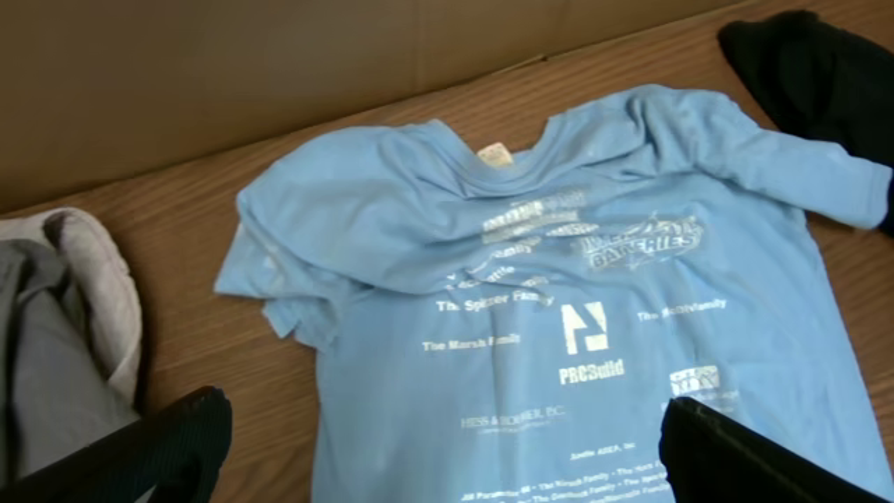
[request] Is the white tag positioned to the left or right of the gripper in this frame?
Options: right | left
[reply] right
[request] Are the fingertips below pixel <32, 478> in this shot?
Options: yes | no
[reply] no
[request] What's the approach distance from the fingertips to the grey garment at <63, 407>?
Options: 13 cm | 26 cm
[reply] 13 cm
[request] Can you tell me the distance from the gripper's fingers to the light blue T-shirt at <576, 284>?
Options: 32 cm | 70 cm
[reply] 32 cm
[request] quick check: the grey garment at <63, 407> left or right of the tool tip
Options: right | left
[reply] left
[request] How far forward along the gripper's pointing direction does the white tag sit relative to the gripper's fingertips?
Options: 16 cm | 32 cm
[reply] 32 cm
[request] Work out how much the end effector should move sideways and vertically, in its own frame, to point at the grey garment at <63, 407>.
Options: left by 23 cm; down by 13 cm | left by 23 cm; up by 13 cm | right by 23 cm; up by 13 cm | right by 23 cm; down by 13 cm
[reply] left by 23 cm; down by 13 cm
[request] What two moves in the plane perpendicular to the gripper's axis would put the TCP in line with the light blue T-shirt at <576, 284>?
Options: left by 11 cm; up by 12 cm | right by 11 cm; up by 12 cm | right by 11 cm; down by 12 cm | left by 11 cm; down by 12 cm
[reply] right by 11 cm; down by 12 cm
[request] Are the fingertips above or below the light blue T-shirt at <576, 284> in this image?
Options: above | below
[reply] below
